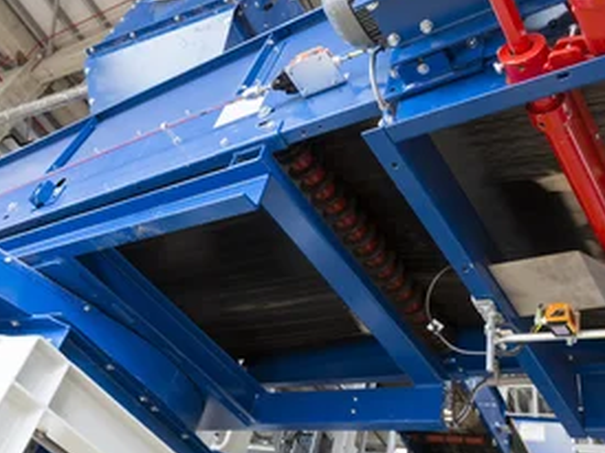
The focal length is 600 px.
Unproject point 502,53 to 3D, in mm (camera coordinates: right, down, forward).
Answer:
(494, -432, 1482)

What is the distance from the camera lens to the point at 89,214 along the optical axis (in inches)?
98.6

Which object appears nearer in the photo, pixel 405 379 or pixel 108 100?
pixel 405 379

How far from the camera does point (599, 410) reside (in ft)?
7.69

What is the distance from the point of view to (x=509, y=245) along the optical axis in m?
2.10

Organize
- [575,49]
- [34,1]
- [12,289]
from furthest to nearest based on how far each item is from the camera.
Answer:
[34,1] → [12,289] → [575,49]

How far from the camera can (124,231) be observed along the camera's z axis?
2295 mm

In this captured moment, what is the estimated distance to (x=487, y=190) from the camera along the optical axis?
1998mm

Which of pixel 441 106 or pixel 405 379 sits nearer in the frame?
pixel 441 106

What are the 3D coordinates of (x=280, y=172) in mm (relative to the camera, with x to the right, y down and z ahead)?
(-78, -191, 2056)

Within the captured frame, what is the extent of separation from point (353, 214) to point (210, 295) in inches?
37.7

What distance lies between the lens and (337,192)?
7.50 feet

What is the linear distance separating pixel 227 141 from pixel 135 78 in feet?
5.49

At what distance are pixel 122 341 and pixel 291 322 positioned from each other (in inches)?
31.1

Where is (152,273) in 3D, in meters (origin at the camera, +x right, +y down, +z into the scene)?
(-0.71, 0.21, 2.87)

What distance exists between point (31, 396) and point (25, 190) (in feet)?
5.12

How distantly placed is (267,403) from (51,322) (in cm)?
117

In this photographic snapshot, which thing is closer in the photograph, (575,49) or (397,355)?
(575,49)

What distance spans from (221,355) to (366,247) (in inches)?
44.6

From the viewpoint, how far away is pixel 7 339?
190 centimetres

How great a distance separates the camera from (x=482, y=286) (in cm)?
193

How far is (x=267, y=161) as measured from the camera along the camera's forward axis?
6.61ft

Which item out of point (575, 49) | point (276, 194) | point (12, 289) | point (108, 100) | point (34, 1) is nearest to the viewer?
point (575, 49)
